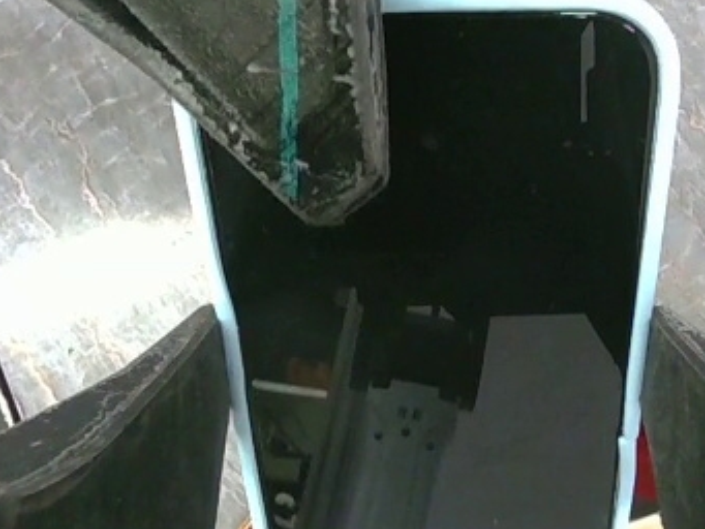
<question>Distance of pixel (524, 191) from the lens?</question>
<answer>0.122 meters</answer>
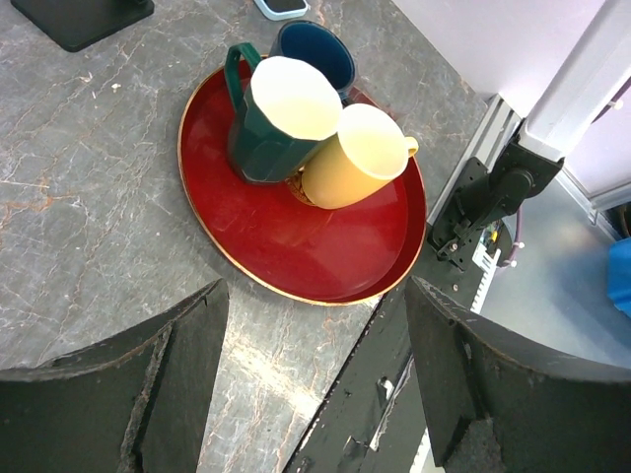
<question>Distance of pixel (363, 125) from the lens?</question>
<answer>0.365 meters</answer>
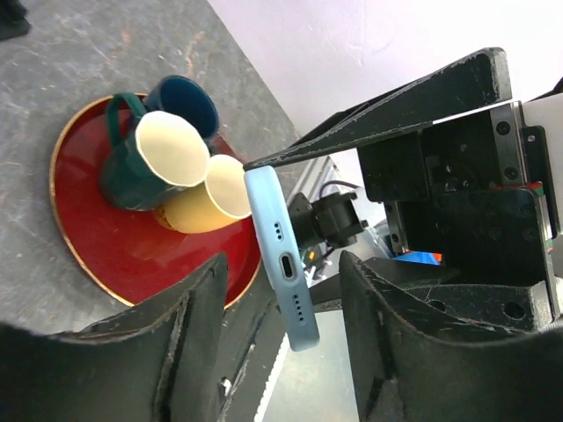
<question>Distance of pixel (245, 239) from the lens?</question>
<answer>0.544 meters</answer>
